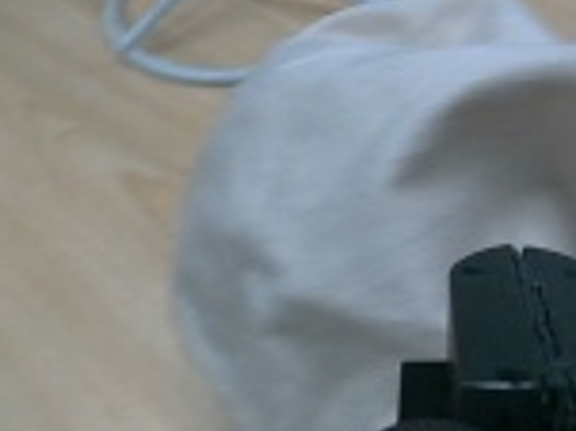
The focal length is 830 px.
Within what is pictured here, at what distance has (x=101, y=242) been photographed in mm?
319

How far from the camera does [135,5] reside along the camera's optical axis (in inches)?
16.52

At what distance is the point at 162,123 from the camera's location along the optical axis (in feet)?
1.170

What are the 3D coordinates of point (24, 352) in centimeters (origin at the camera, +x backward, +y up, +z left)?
(-29.1, -4.6, 8.4)

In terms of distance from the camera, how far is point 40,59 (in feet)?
1.329

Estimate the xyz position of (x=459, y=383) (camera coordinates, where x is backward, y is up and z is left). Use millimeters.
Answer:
(-81, -17, -17)

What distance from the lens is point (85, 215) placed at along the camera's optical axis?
330 mm

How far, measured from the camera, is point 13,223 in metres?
0.335

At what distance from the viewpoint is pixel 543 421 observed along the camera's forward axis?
7.8 cm

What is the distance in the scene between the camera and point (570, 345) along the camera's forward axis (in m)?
0.085

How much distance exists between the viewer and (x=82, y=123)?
36.7 centimetres
